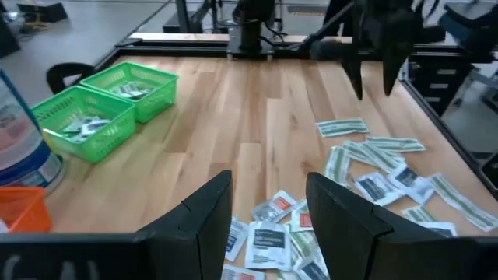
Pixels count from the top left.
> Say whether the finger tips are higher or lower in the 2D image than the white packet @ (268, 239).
Higher.
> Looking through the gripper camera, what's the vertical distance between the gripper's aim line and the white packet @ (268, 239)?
Down 157 millimeters.
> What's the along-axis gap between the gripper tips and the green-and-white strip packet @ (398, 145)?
307 millimeters.
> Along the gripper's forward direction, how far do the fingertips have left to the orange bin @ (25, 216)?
127 millimeters.
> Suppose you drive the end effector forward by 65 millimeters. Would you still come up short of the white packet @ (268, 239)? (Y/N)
Y.
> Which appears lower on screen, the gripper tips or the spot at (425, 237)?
The spot at (425, 237).
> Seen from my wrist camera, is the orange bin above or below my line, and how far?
Down 110 millimeters.
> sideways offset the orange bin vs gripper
Left 251 millimeters.
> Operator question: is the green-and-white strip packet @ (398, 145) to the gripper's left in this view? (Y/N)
N.
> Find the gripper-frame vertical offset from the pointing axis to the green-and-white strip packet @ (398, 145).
Down 95 millimeters.
